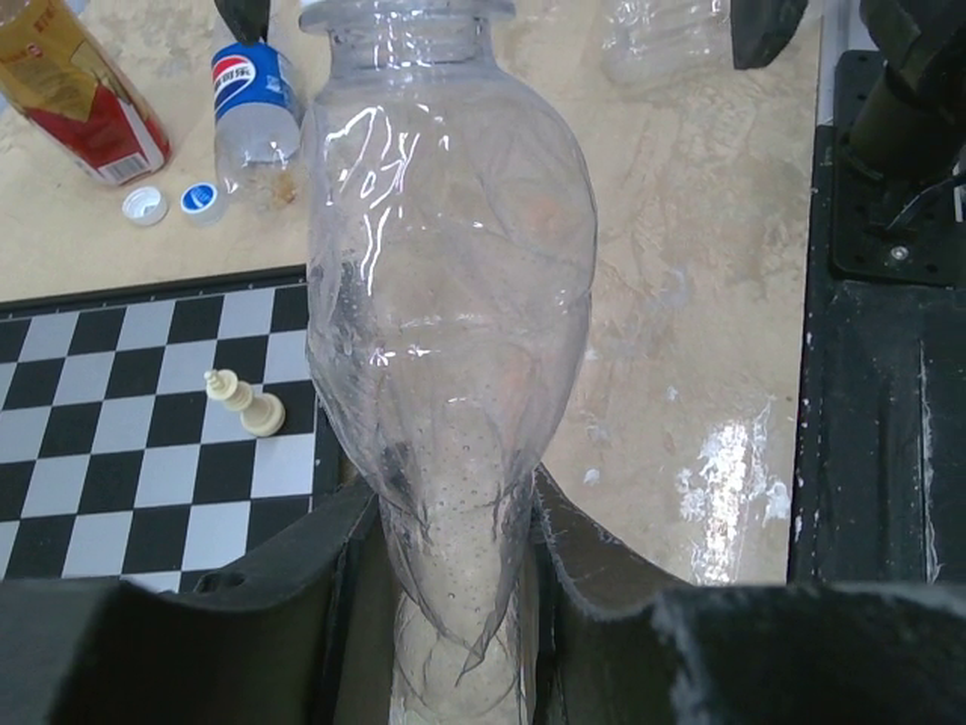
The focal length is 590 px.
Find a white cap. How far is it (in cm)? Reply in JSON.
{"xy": [144, 207], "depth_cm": 45.8}
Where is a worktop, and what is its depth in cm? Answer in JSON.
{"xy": [679, 302], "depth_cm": 37.5}
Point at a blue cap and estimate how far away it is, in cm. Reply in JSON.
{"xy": [199, 198], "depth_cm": 44.5}
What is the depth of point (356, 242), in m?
0.081
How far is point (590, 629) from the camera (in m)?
0.042
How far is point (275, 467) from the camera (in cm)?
33.7
